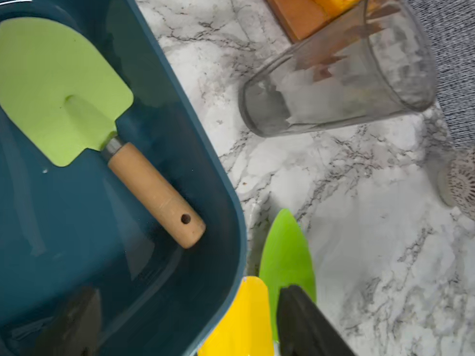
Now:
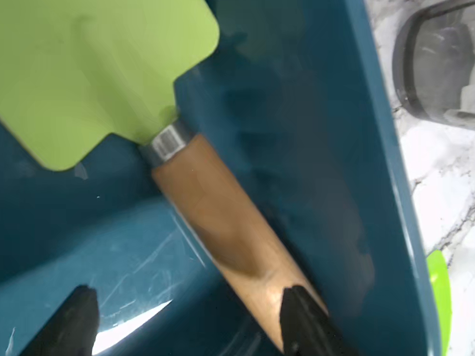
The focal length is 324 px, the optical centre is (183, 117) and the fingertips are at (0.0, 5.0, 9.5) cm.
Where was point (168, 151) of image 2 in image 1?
[114, 149]
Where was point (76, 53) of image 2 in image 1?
[68, 111]
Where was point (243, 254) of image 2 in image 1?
[155, 192]
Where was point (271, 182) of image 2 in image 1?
[169, 164]
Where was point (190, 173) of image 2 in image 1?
[125, 158]
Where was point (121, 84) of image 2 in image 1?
[89, 122]
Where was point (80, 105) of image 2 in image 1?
[71, 134]
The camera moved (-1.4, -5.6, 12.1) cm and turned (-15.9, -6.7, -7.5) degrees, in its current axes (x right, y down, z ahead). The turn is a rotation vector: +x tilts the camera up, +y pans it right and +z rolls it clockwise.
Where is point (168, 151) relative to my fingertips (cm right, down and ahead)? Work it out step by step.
Same point in image 1: (114, 149)
Lens distortion: small
Without the rotation = (114, 149) rotated by (15.9, 6.7, 7.5) degrees = (155, 52)
Shift in y = 52 − 151 = -99 px
Pixels from centre = 52 − 117 = -65 px
Depth = (focal length × move down − pixels from centre × move ahead) ÷ shift = (324 × (-5.6) − (-65) × 12.1) ÷ (-99) = (-1814.4 − (-786.5)) ÷ (-99) = -1027.9 ÷ (-99) = 10.4 cm
Right of the camera = (x − centre x) × depth ÷ focal length = (168 − 183) × 10.4 ÷ 324 = -0.5 cm
Down from the camera = (y − centre y) × depth ÷ focal length = (151 − 117) × 10.4 ÷ 324 = 1.1 cm
Offset = (right, down, depth) − fingertips = (-0.5, 1.1, 10.4) − (0.0, 5.0, 9.5) = (-0.5, -3.9, 0.9) cm
Would the fingertips close on that exact spot? no
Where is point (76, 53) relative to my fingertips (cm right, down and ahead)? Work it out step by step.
Same point in image 1: (68, 111)
Lens distortion: small
Without the rotation = (68, 111) rotated by (15.9, 6.7, 7.5) degrees = (112, 7)
Shift in y = 7 − 53 = -46 px
Pixels from centre = 7 − 117 = -110 px
Depth = (focal length × move down − pixels from centre × move ahead) ÷ shift = (324 × (-5.6) − (-110) × 12.1) ÷ (-46) = (-1814.4 − (-1331)) ÷ (-46) = -483.4 ÷ (-46) = 10.5 cm
Right of the camera ≈ -3.4 cm
Down from the camera ≈ -1.9 cm
Offset = (right, down, depth) − fingertips = (-3.4, -1.9, 10.5) − (0.0, 5.0, 9.5) = (-3.4, -6.9, 1.0) cm
Would the fingertips close on that exact spot? no
